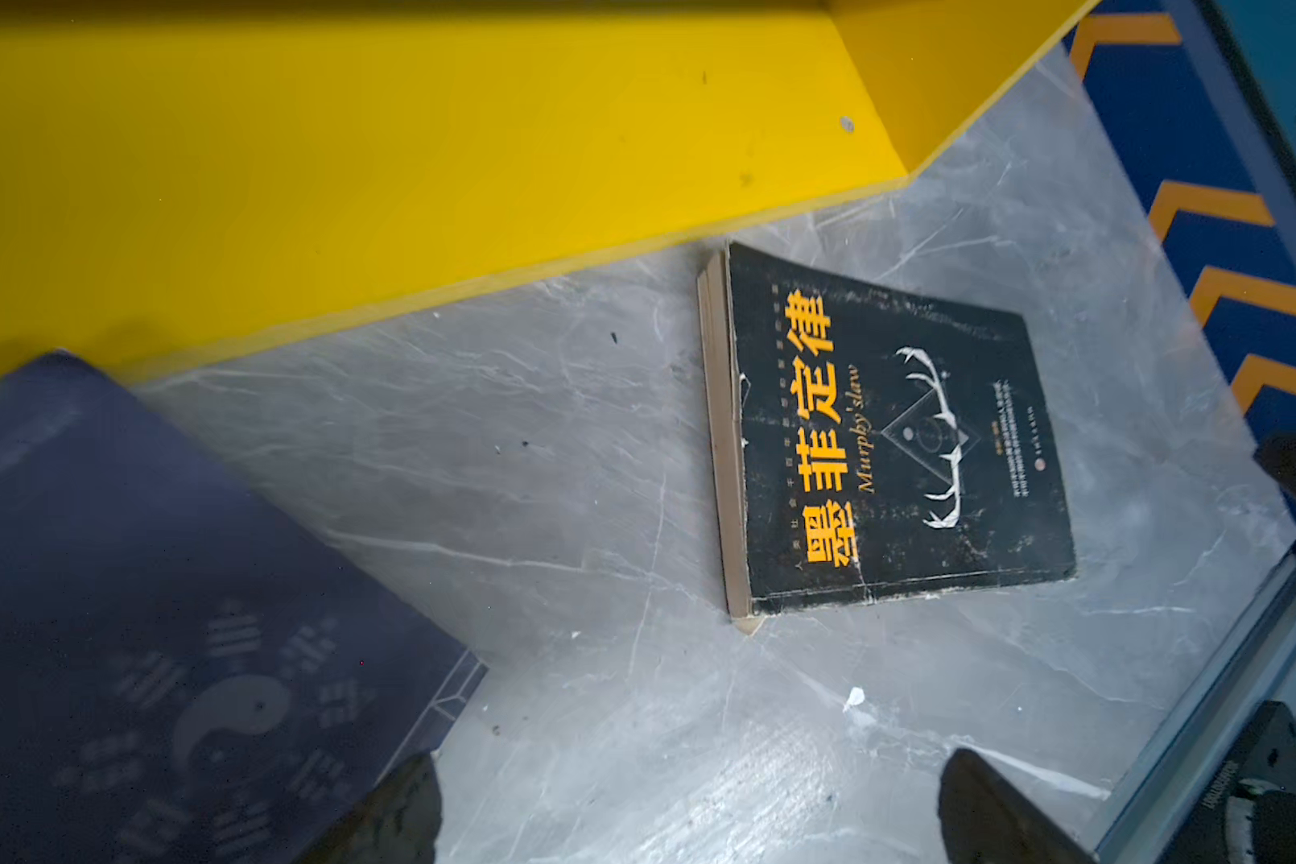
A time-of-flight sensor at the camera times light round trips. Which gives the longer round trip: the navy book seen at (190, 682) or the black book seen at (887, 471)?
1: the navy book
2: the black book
2: the black book
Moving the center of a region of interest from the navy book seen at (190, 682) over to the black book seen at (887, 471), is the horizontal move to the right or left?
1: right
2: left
1: right
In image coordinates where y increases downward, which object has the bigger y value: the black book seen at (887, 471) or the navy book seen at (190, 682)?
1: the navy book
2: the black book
1: the navy book
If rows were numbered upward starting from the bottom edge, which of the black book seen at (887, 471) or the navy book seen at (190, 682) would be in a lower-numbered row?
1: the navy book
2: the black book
1: the navy book
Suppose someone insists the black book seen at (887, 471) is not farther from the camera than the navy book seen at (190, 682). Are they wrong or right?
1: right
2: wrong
2: wrong
